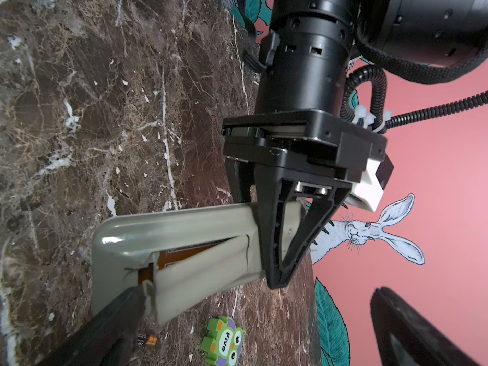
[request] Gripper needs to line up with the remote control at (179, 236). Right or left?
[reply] left
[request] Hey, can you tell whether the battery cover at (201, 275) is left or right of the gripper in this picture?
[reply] left
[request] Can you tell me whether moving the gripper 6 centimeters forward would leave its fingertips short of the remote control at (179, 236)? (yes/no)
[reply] No.
